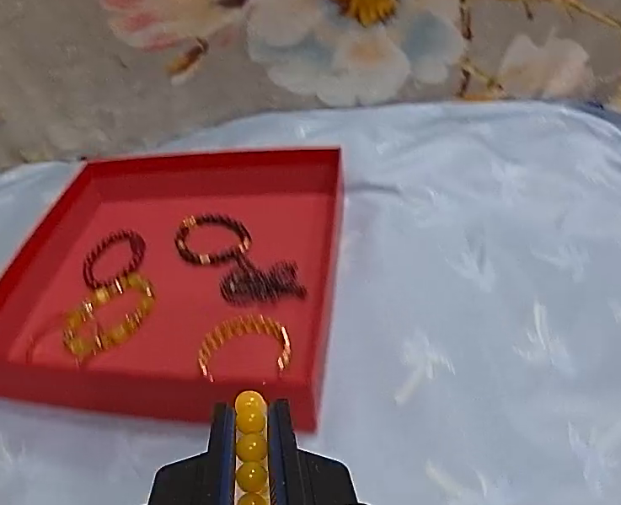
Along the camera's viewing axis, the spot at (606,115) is 52.5 centimetres out.
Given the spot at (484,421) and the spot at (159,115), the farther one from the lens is the spot at (159,115).
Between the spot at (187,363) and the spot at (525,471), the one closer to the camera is the spot at (525,471).
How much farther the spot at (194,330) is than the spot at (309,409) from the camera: 8.9 centimetres.
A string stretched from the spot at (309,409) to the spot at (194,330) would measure 12.3 centimetres.
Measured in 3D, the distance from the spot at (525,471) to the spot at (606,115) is 45.6 centimetres.
